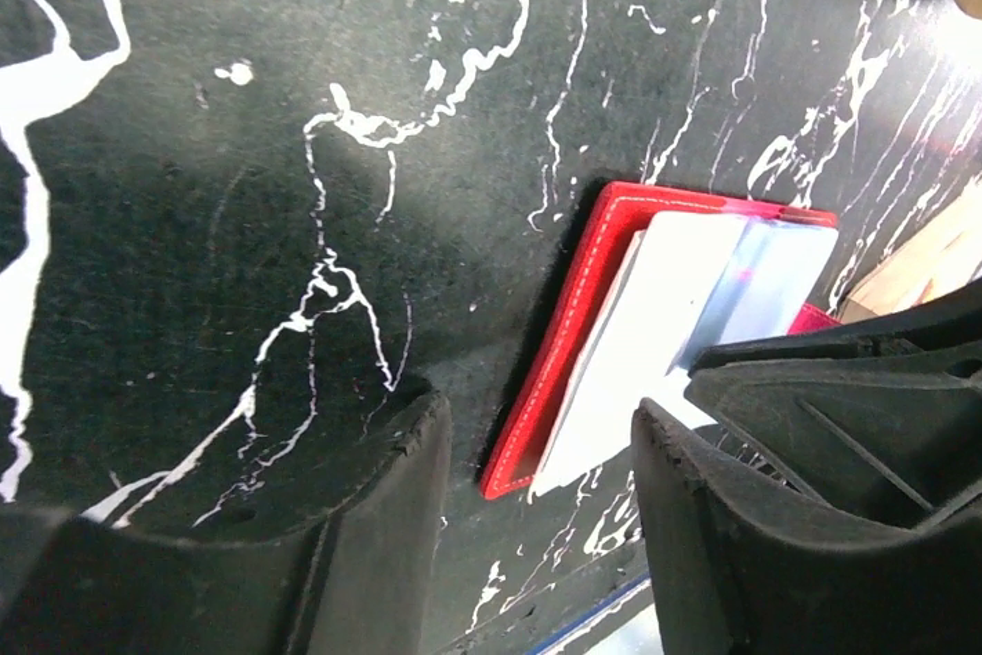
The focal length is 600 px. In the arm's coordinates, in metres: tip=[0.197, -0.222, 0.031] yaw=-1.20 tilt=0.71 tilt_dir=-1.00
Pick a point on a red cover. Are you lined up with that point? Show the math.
Red cover: pixel (629, 205)
Going straight down, the gripper lands at: (497, 363)
Offset right in the image ≈ 0.040 m
Offset up in the image ≈ 0.036 m
Image right, in the arm's axes = (cos(yaw), sin(yaw)) = (cos(-1.20), sin(-1.20)) = (0.362, -0.932)
Image up, in the arm's axes = (-sin(yaw), cos(yaw)) = (0.932, 0.362)
Move = offset right × image right + offset up × image up = 0.040 × (0.362, -0.932) + 0.036 × (0.932, 0.362) = (0.048, -0.024) m
New position = tip + move = (0.197, -0.222) + (0.048, -0.024) = (0.245, -0.246) m
Distance to move = √(0.048² + (-0.024)²) = 0.054 m
Lined up (within 0.02 m)? 0.054 ≥ 0.02, so no
